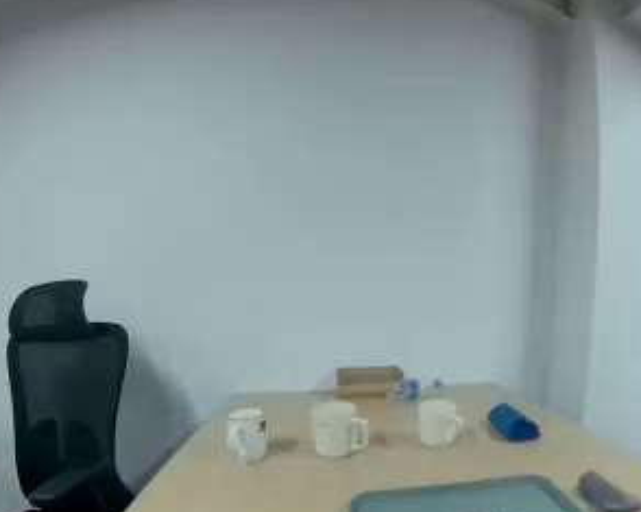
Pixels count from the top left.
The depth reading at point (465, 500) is 35.7 cm.
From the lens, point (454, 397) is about 94.0 cm away.
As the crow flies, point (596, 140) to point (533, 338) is 92.2 cm.
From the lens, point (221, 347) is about 118.5 cm away.
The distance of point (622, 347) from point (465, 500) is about 115.7 cm.
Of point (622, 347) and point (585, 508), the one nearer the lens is point (585, 508).
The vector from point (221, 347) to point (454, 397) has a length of 82.5 cm.
